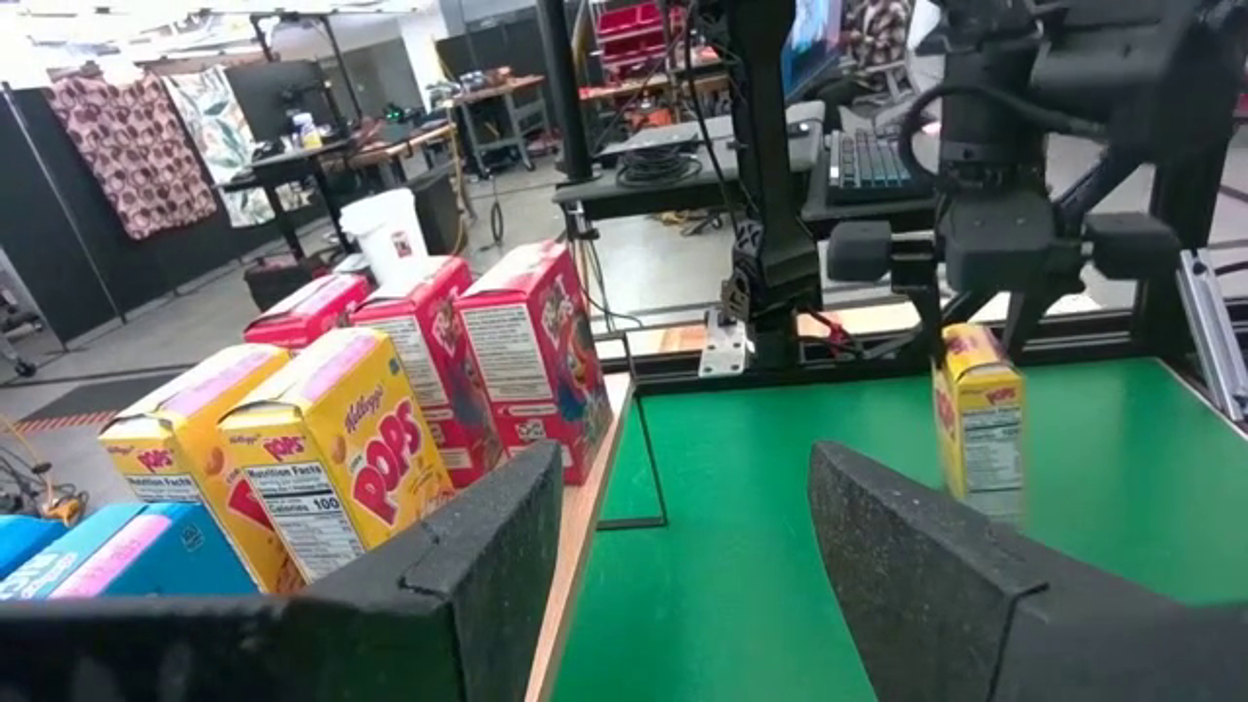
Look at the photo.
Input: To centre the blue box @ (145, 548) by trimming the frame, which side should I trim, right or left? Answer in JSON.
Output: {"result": "right"}
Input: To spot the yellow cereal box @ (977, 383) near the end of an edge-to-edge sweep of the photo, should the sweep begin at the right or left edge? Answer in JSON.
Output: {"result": "left"}
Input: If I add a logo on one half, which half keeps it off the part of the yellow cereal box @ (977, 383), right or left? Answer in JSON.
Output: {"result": "left"}
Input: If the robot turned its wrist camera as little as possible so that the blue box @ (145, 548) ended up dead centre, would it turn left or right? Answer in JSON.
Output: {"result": "left"}
